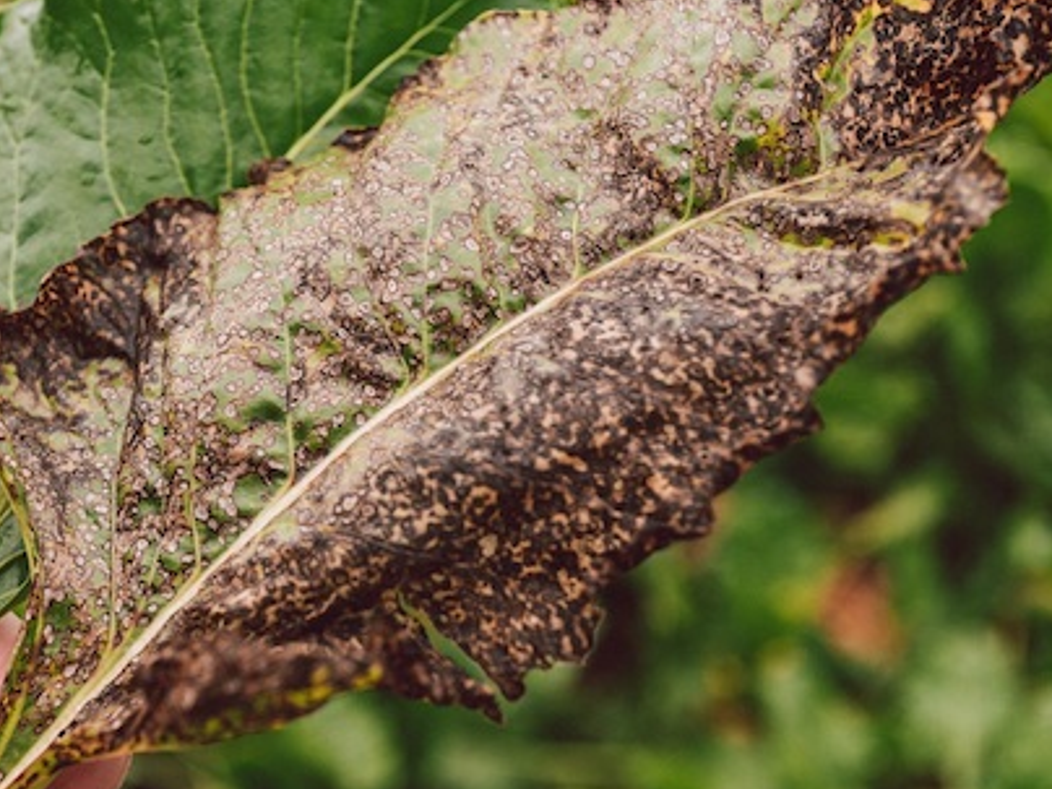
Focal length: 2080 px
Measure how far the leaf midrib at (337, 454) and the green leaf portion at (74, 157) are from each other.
7.1 cm
